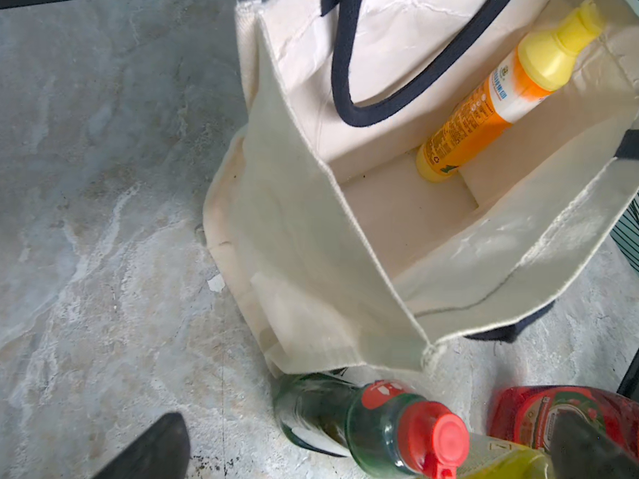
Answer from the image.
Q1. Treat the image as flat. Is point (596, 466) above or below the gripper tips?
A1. below

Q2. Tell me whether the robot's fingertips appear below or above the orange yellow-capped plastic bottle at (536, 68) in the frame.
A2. below

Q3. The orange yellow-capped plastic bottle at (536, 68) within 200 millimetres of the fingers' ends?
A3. nope

